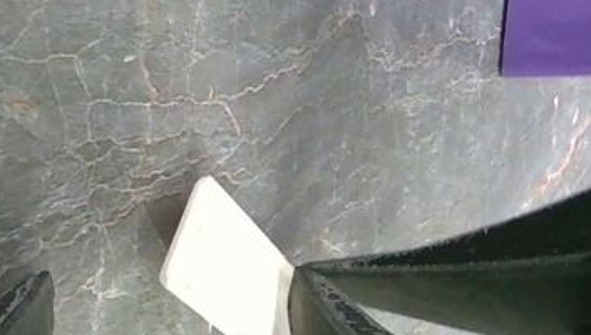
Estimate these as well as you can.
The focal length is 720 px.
Please tell me the depth of pixel (586,96) as seen from the camera.
A: 489.5 cm
B: 48.6 cm
C: 105.0 cm
D: 226.7 cm
B

In this picture, how far from the camera is pixel (185,258)?
A: 17.4 cm
B: 35.9 cm
A

Tell me the depth offset from pixel (22,20) to pixel (248,198).
A: 7.0 cm
B: 11.1 cm
C: 4.5 cm
D: 2.9 cm
A

